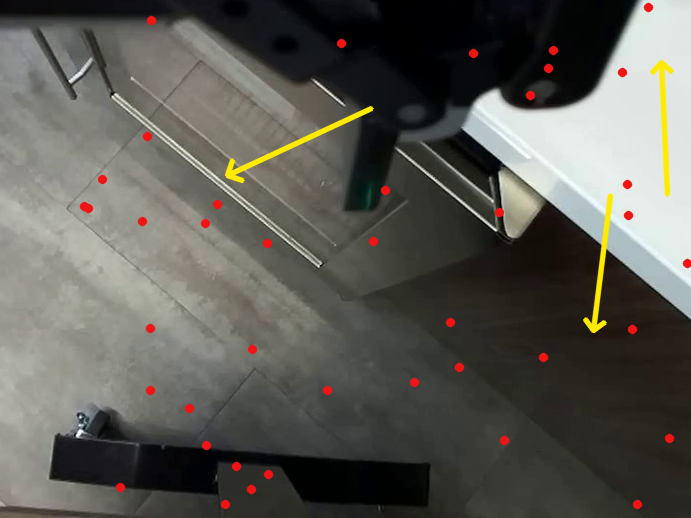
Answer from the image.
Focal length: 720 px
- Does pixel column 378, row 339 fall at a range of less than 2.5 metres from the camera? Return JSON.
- {"result": true}
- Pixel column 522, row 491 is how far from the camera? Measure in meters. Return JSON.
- {"result_m": 1.35}
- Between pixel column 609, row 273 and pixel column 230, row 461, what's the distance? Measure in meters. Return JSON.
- {"result_m": 0.73}
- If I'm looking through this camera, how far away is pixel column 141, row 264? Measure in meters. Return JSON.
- {"result_m": 1.25}
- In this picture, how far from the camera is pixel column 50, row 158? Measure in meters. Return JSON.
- {"result_m": 1.24}
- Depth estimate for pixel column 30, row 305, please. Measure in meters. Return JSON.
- {"result_m": 1.21}
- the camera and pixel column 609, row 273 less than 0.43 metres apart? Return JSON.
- {"result": false}
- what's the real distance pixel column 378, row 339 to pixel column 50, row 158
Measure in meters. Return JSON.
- {"result_m": 0.68}
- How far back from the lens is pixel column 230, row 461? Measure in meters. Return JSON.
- {"result_m": 1.15}
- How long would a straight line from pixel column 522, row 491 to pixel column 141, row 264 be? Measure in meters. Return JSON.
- {"result_m": 0.81}
